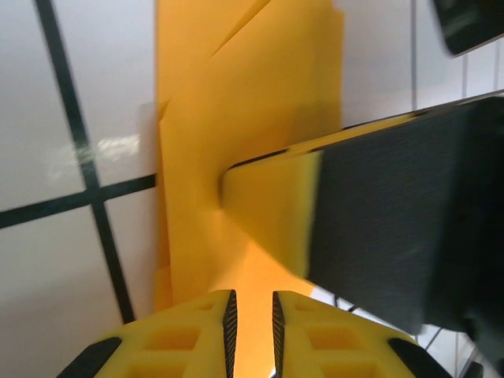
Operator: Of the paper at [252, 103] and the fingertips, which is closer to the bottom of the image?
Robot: The fingertips
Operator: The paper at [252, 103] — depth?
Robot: Approximately 11.5 cm
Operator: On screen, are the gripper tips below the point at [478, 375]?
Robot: No
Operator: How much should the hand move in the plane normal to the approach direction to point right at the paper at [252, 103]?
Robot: 0.1 cm to the left, 5.0 cm up
